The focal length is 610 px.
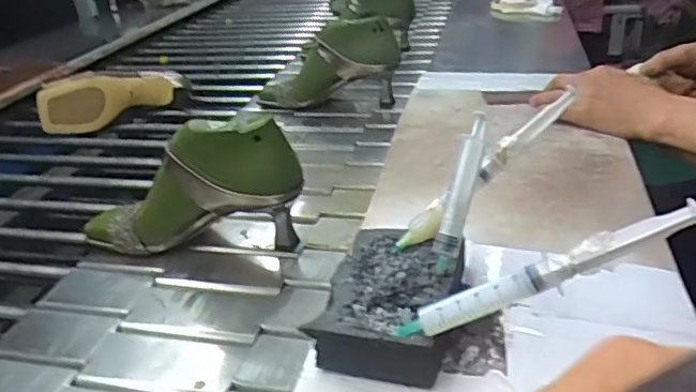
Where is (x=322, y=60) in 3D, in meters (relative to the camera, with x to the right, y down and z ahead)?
(-0.038, -0.207, 0.935)

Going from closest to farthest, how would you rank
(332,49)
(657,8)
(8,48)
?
(332,49)
(8,48)
(657,8)

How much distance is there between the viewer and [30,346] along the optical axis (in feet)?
1.679

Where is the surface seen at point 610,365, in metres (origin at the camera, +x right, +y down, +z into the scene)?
(0.078, 0.050, 0.182)

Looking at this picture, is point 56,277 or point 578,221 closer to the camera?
point 578,221

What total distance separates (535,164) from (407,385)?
326 mm

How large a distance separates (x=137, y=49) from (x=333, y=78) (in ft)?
2.344

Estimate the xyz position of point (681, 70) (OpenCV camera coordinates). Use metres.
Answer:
(0.439, -0.165, 0.806)

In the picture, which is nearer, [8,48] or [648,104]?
[648,104]

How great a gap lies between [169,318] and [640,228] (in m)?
0.385

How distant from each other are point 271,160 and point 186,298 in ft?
0.489

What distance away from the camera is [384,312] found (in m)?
0.391

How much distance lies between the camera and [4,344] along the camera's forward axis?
520 millimetres

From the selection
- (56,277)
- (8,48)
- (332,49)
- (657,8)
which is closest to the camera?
(56,277)

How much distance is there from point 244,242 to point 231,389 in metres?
0.210

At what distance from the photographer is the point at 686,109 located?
0.621 m

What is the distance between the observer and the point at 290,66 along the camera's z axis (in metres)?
1.241

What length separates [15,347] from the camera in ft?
1.679

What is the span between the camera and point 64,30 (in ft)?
6.245

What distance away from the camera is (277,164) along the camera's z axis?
0.563 meters

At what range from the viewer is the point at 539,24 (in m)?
1.303

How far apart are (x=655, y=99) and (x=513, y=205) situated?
231mm

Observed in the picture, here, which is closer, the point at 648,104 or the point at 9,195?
the point at 648,104
